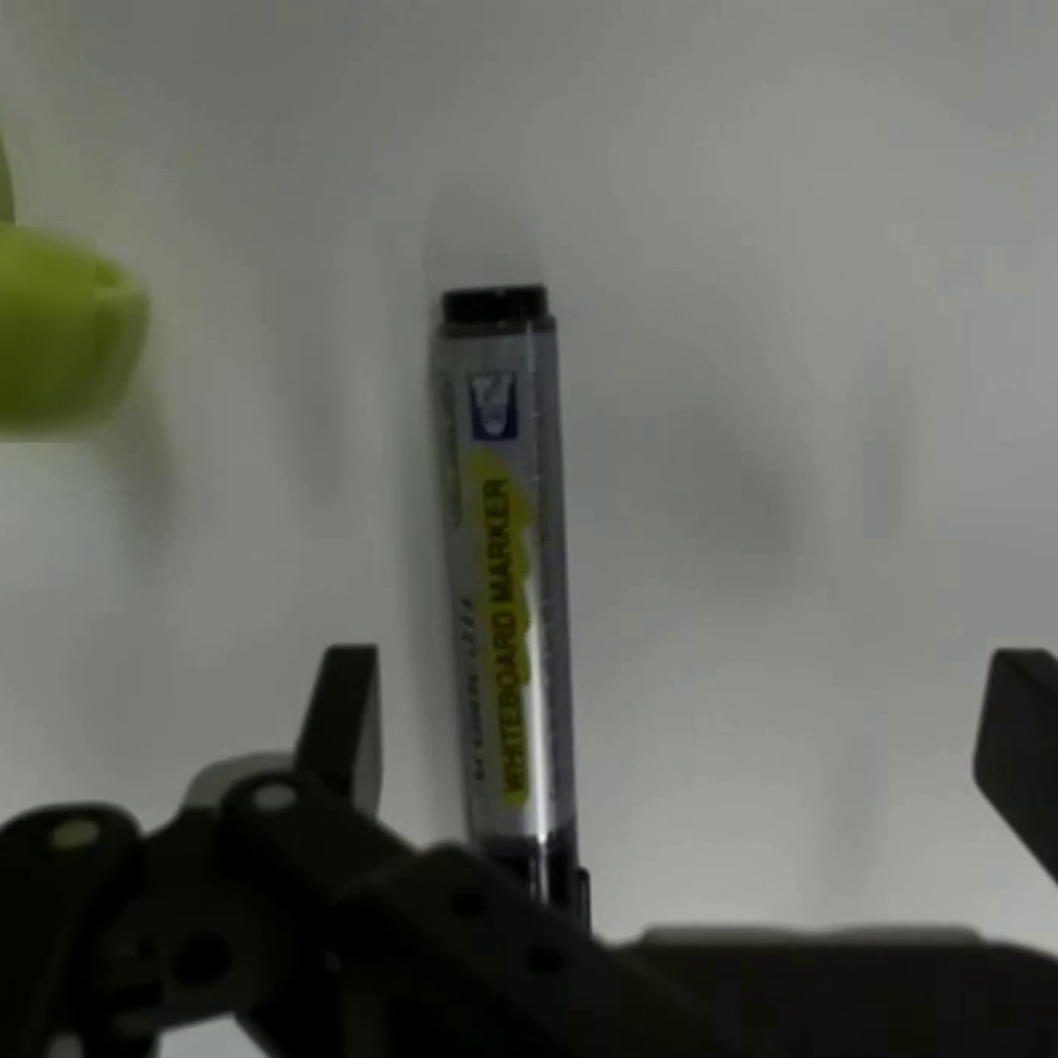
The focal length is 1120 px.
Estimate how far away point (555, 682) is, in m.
0.182
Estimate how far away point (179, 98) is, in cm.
17.8
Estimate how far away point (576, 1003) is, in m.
0.079
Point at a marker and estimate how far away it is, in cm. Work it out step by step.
Location: (495, 369)
Endpoints: (453, 610), (566, 604)
Apparent span = sqrt((566 - 453)^2 + (610 - 604)^2) = 113 px
Real span ≈ 1.8 cm
Distance from the camera = focal length * real span / apparent span = 1120 * 1.8 / 113 = 17.8 cm
